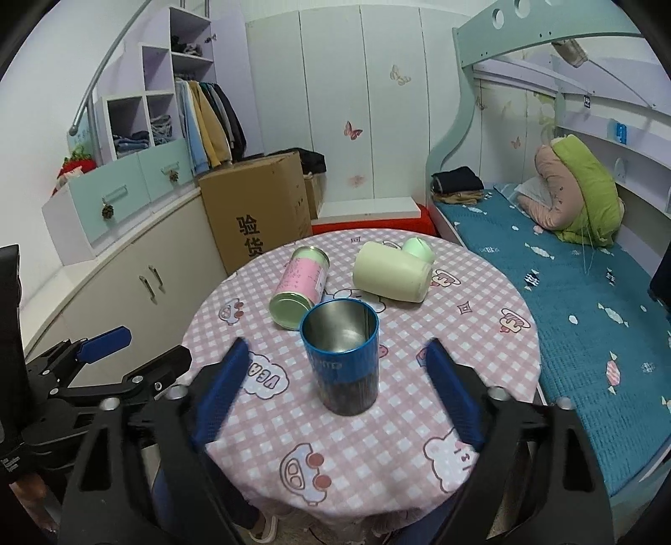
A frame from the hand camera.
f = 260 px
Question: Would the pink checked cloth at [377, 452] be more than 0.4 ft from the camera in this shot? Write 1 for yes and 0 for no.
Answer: 1

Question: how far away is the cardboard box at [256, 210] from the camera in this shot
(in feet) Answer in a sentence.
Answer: The cardboard box at [256, 210] appears at a camera distance of 3.6 ft.

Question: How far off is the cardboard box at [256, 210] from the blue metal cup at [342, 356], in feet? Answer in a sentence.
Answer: The blue metal cup at [342, 356] and the cardboard box at [256, 210] sit about 3.4 ft from each other.

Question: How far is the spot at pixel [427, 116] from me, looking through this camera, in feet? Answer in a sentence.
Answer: From the viewpoint of this photo, the spot at pixel [427, 116] is 4.6 ft away.

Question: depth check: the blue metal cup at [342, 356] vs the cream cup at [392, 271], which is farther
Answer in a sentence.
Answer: Seen from the camera, of the blue metal cup at [342, 356] and the cream cup at [392, 271] the further one is the cream cup.

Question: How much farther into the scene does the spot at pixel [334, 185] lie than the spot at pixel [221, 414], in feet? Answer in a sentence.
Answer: The depth of the spot at pixel [334, 185] exceeds that of the spot at pixel [221, 414] by 5.4 ft.

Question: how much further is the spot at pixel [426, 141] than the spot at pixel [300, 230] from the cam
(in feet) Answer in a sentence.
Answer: Measured from the camera, the spot at pixel [426, 141] sits behind the spot at pixel [300, 230] by 0.8 ft.

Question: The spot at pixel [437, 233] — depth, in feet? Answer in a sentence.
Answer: From the look of it, the spot at pixel [437, 233] is 4.9 ft from the camera.

